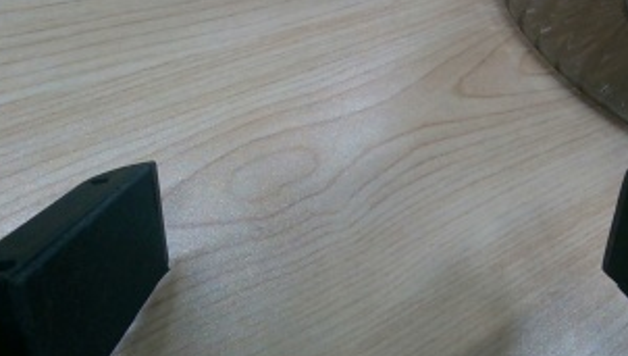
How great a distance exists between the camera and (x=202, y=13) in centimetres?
14.7

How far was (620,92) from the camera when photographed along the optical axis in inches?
5.32

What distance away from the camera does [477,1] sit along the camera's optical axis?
0.167 m

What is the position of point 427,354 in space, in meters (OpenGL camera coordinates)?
(0.025, -0.039, -0.099)

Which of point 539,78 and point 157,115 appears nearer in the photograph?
point 157,115

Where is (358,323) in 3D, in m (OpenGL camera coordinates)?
(0.010, -0.033, -0.101)

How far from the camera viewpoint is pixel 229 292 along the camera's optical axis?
0.336 feet

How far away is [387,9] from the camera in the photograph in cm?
15.8

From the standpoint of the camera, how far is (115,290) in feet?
0.243

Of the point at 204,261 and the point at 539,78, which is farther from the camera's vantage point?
the point at 539,78

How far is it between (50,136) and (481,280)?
0.114 meters

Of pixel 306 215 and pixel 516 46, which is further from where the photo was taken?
pixel 516 46

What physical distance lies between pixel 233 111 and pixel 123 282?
6.4cm

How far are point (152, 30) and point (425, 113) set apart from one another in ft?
0.287

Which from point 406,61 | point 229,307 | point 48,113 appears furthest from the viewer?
point 406,61

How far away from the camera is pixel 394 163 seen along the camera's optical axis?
4.91 inches

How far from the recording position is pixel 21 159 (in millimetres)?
114

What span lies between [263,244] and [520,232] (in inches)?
2.67

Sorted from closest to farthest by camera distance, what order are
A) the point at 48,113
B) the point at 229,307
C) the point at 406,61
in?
the point at 229,307, the point at 48,113, the point at 406,61

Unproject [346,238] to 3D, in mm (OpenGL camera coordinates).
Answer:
(8, -15, -112)

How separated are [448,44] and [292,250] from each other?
0.093 metres

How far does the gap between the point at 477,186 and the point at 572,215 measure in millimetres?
28

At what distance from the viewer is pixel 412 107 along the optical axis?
0.136 meters
